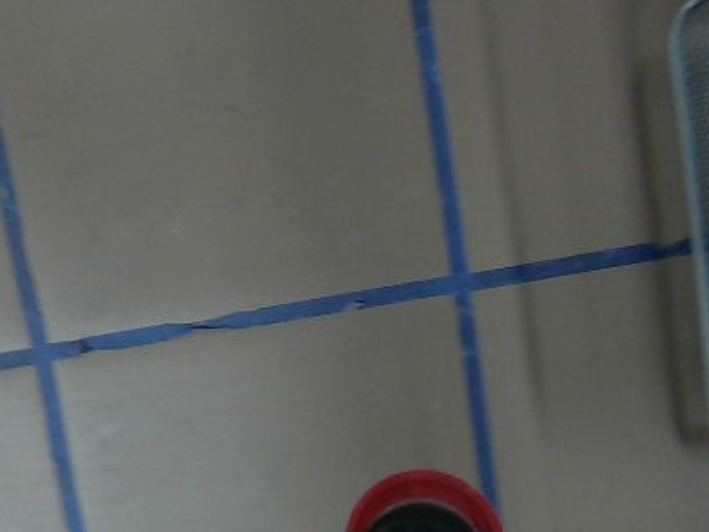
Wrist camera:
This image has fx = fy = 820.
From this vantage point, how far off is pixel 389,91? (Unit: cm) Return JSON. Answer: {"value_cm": 44.7}
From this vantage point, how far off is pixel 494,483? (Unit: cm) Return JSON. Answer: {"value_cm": 46.2}
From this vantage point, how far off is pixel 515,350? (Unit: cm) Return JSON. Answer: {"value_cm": 45.6}
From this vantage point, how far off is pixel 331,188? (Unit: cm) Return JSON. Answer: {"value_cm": 45.1}
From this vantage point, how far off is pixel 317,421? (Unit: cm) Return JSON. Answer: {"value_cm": 46.2}
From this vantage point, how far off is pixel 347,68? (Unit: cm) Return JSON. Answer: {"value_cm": 44.6}
